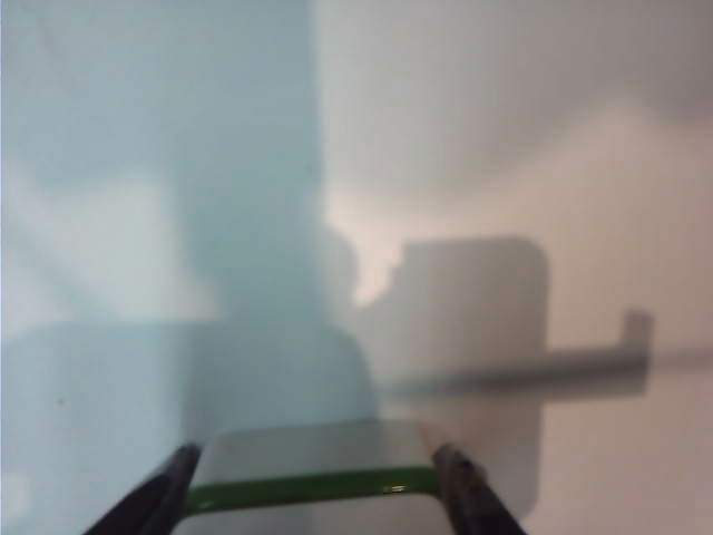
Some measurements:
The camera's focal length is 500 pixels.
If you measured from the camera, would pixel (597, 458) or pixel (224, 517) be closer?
pixel (224, 517)

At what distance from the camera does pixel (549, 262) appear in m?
0.100 m

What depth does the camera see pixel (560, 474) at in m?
0.112 m

